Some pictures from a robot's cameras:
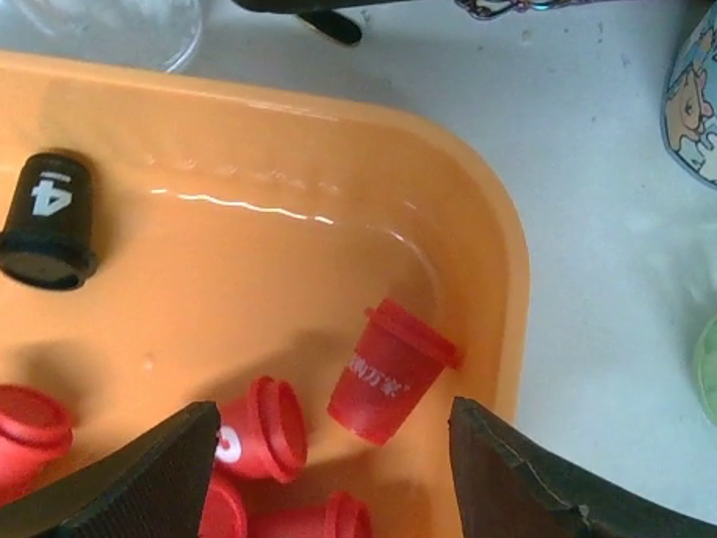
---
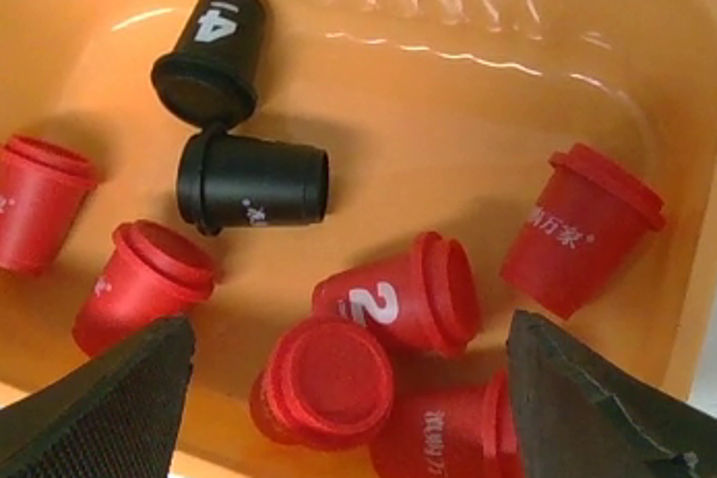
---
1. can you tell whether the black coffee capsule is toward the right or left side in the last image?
left
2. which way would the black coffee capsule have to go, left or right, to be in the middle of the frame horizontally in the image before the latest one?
right
